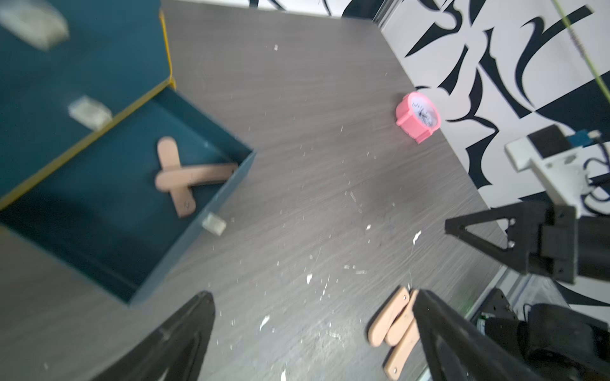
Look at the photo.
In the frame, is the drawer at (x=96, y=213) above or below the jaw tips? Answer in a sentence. The drawer at (x=96, y=213) appears above the jaw tips in the frame.
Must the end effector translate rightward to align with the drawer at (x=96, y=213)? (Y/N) N
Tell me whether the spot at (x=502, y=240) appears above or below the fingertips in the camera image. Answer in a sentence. In the camera image, the spot at (x=502, y=240) is above the fingertips.
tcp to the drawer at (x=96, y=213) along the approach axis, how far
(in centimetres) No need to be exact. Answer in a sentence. The forward distance from the fingertips along the gripper's pointing direction to the drawer at (x=96, y=213) is 13 cm.
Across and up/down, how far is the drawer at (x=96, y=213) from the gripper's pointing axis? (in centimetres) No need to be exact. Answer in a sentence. Aligning the claw with the drawer at (x=96, y=213) in the gripper's frame takes 23 cm to the left and 4 cm down.
